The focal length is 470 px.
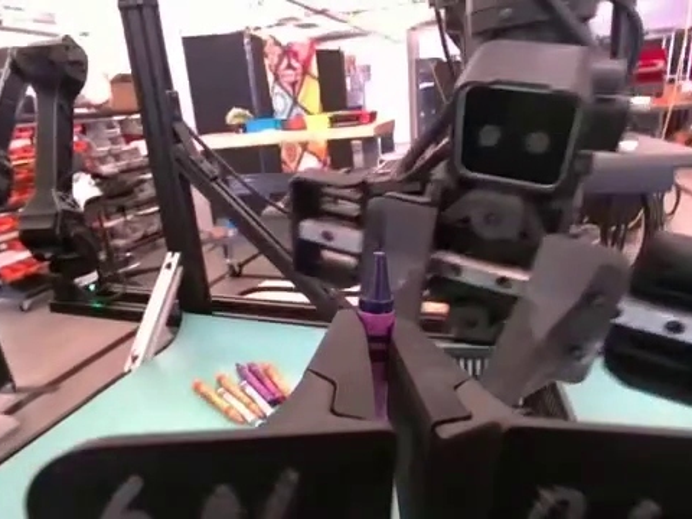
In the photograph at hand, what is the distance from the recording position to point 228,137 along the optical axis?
265.5cm

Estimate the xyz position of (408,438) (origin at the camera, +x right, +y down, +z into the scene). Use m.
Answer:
(0.010, 0.029, 0.076)

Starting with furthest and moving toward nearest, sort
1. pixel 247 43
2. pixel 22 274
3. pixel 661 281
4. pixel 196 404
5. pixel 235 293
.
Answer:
pixel 247 43 > pixel 22 274 > pixel 235 293 > pixel 196 404 > pixel 661 281

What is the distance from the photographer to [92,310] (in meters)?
0.677

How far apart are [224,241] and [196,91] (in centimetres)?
137.6

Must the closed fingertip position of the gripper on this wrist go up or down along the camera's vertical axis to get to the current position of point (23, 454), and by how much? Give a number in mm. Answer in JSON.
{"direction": "down", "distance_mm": 151}

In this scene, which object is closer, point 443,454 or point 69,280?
point 443,454

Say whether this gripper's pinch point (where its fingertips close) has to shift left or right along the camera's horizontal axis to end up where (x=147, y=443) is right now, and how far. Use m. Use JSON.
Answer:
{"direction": "left", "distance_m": 0.023}

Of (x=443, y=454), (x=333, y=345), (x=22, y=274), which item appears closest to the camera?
(x=443, y=454)

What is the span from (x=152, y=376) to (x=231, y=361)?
8.6 cm

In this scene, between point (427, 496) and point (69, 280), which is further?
point (69, 280)

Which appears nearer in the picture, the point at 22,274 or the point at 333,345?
the point at 333,345

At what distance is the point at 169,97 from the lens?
0.525m

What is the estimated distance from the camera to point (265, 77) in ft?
12.167

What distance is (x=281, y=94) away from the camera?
3802 mm

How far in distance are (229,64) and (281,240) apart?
3.498 meters

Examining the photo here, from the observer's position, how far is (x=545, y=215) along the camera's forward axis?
19.8 cm

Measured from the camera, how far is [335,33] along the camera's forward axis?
4425 millimetres

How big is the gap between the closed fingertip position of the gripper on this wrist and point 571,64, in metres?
0.149

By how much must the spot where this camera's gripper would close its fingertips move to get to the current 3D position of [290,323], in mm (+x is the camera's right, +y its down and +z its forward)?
(-79, 63, 487)

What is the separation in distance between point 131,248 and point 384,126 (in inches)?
95.67

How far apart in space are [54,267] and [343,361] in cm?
75.5

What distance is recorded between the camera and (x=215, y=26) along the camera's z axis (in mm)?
4106

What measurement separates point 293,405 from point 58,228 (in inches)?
30.50

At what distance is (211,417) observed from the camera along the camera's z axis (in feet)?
1.410

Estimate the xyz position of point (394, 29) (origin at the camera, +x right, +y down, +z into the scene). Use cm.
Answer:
(46.1, -220.4, 446.9)

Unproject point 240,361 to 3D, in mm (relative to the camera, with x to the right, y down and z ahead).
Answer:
(-119, 114, 520)
